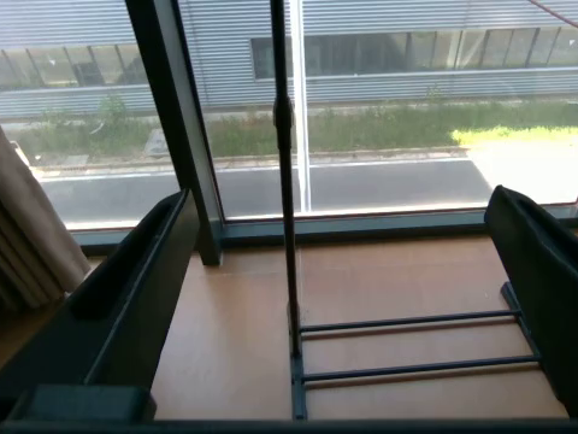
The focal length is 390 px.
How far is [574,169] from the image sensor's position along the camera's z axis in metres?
0.90

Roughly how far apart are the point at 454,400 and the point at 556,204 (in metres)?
0.65

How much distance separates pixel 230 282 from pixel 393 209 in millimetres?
424

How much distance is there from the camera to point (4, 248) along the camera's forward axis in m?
0.70

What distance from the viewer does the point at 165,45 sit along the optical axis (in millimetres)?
590

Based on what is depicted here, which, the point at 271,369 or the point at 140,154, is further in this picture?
the point at 140,154

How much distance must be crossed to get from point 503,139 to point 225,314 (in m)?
0.70

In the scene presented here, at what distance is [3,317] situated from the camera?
2.564 ft

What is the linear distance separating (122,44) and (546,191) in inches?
38.98

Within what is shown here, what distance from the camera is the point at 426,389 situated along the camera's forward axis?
58.2cm

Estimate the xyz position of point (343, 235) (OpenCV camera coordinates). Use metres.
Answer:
(0.122, 0.041, 0.853)

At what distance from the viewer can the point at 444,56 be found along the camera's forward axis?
0.70 meters

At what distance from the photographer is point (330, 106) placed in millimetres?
762

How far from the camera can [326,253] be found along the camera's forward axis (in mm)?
823

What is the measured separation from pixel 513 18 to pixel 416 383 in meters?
0.65

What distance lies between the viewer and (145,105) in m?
0.80

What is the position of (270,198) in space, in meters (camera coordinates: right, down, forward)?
(-0.039, -0.041, 0.883)

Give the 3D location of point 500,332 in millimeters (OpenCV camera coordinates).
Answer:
(362, 197, 644)

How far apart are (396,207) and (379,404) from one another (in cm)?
48.7
